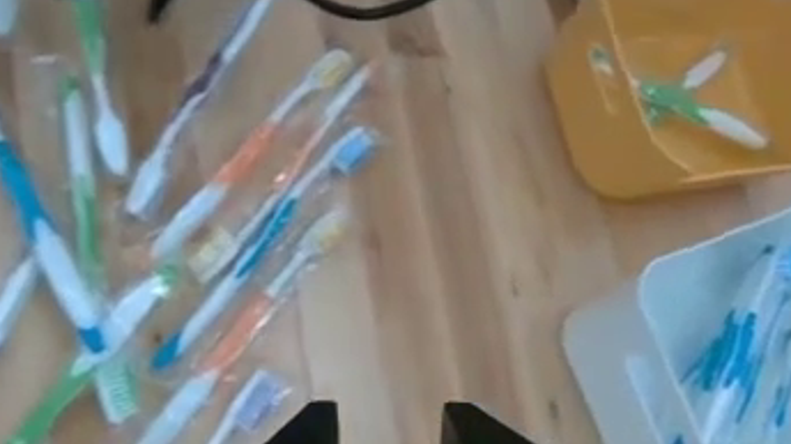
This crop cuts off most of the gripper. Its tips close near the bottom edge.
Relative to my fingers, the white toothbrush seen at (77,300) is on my left.
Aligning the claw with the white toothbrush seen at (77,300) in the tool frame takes 4.9 inches to the left and 2.5 inches down.
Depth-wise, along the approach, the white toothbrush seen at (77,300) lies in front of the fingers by 9.0 inches.
